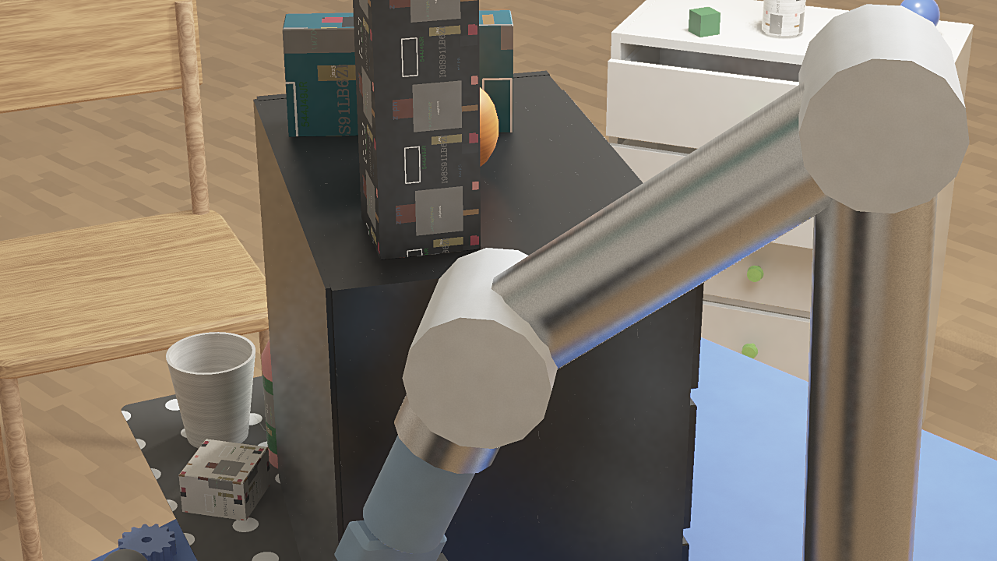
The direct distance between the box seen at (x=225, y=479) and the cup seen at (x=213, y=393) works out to 0.1 m.
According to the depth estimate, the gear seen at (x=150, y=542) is 1.5 m from the camera.
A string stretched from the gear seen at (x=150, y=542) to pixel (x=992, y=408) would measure 2.1 m.
